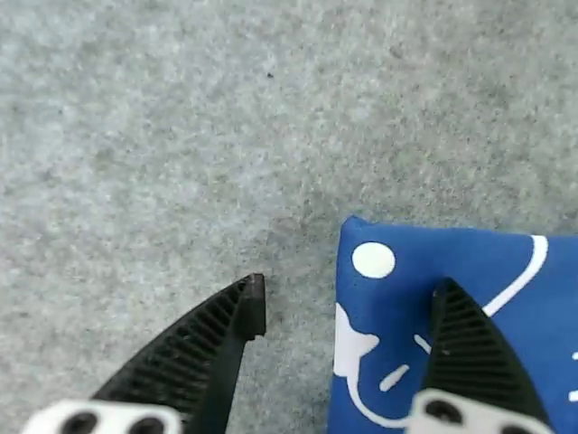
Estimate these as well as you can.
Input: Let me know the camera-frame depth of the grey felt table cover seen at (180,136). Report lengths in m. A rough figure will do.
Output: 0.12 m
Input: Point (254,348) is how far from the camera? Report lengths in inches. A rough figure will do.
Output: 5 in
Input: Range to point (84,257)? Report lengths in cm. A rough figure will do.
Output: 12 cm
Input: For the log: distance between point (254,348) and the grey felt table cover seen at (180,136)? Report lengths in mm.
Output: 71 mm
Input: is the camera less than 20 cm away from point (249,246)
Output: yes
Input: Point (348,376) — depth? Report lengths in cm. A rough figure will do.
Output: 13 cm
